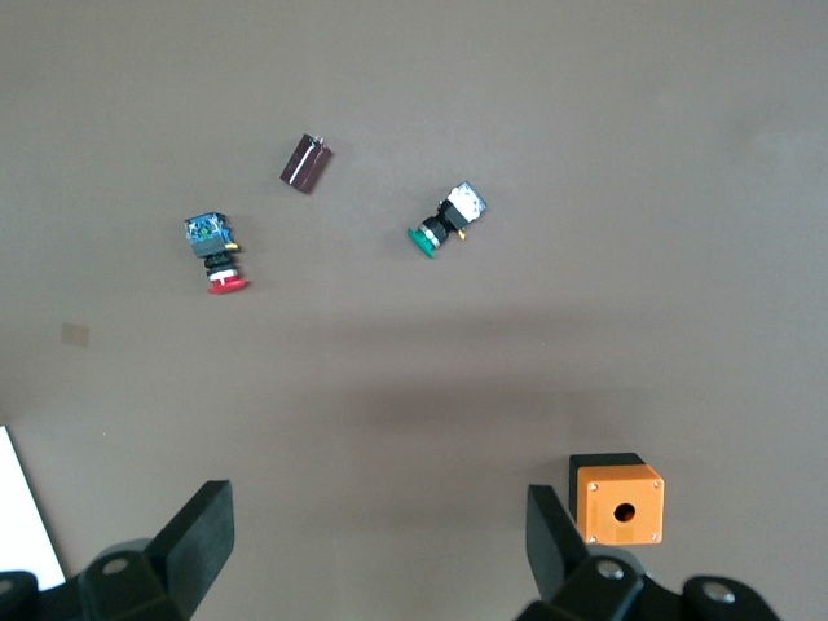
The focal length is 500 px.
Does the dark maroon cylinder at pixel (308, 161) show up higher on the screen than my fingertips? Yes.
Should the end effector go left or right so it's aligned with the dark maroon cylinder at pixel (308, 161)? Left.
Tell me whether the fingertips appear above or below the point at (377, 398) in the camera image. Below.
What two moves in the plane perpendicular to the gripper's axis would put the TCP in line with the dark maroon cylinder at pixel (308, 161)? 93 millimeters left; 169 millimeters up.
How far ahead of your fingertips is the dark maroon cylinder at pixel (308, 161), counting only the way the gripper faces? 349 millimeters.
